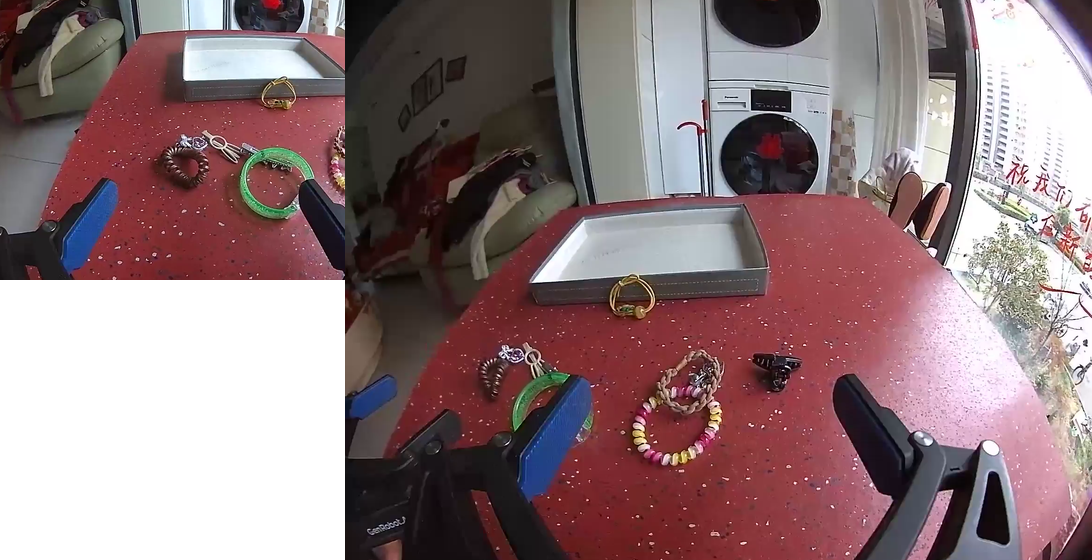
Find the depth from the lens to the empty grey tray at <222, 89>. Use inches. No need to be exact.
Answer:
12 inches.
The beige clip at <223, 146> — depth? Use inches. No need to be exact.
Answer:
9 inches.
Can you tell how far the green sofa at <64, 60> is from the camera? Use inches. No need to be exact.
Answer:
36 inches.
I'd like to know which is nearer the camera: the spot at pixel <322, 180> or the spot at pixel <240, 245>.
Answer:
The spot at pixel <240, 245>.
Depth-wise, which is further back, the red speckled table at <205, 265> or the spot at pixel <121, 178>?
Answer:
The spot at pixel <121, 178>.
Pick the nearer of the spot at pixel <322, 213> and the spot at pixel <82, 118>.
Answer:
The spot at pixel <322, 213>.
